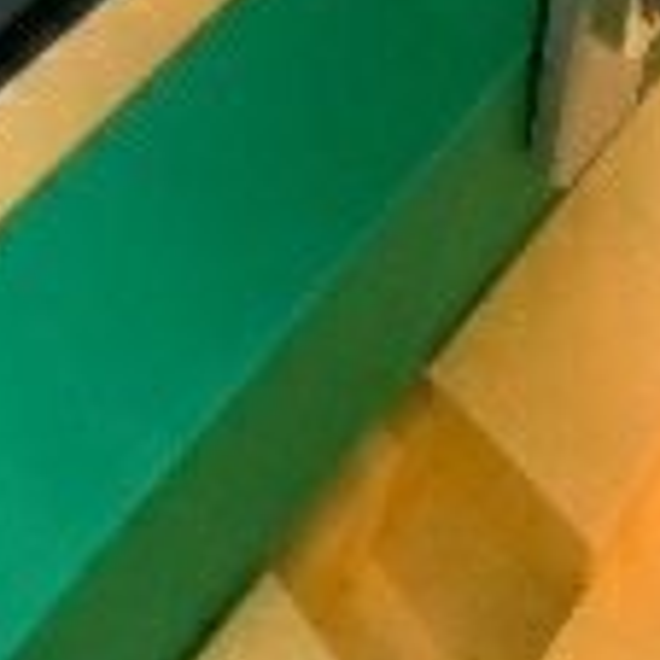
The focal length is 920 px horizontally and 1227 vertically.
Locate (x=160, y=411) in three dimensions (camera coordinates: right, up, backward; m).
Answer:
(-0.019, -0.007, -0.106)

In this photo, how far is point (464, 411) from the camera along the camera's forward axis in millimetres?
142

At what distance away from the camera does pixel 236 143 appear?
11.8 centimetres

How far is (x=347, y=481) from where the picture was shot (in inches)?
5.90

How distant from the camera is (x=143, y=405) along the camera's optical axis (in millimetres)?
107

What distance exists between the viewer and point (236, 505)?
11.9 centimetres

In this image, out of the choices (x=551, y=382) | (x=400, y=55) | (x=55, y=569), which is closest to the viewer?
(x=55, y=569)

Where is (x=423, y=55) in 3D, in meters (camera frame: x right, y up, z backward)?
(0.013, 0.028, -0.120)

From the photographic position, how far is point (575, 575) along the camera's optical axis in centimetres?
14.1

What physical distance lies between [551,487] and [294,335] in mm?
47

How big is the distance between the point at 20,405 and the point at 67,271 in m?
0.01

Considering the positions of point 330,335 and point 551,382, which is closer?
point 330,335

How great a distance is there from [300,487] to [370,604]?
3.3 centimetres

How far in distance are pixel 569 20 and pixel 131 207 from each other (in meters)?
0.06

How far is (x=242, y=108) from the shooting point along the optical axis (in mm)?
120

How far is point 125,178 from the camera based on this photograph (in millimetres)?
118

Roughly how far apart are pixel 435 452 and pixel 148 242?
65mm

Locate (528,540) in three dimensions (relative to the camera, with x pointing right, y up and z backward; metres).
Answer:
(0.032, -0.025, -0.148)

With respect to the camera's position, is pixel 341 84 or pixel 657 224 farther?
pixel 657 224

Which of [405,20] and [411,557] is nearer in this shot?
[405,20]

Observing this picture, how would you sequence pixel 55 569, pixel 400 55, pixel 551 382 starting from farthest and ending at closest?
1. pixel 551 382
2. pixel 400 55
3. pixel 55 569

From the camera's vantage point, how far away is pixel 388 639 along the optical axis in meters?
0.15
